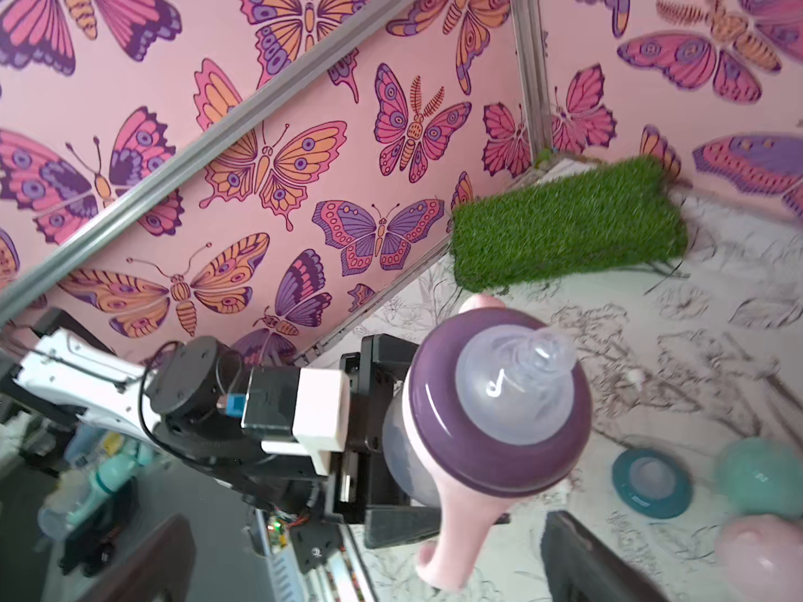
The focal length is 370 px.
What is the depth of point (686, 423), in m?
0.423
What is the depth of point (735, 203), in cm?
56.1
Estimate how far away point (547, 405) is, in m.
0.117
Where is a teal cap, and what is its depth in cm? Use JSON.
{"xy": [766, 478], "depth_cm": 33.8}
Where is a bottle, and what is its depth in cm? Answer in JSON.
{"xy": [498, 412], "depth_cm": 11.9}
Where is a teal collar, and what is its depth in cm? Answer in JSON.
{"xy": [649, 483], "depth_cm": 38.5}
